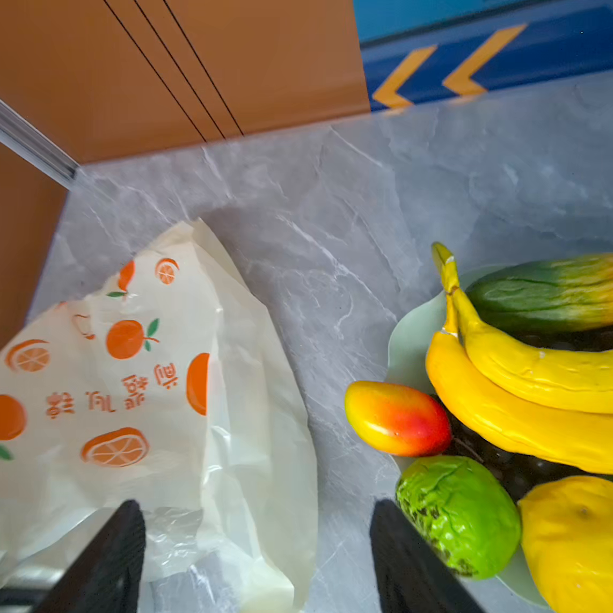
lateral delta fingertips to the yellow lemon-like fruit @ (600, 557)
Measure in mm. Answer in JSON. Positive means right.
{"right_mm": 175}

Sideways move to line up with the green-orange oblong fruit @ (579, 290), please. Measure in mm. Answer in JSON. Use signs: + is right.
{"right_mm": 212}

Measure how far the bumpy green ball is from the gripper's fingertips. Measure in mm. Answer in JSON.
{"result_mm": 185}

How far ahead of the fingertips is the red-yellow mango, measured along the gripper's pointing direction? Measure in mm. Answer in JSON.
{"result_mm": 148}

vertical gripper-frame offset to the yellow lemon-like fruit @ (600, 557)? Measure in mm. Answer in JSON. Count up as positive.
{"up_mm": -102}

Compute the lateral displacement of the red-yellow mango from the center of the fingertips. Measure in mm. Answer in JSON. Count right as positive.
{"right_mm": 99}

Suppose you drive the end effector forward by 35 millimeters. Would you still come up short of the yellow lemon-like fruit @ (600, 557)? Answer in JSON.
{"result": true}

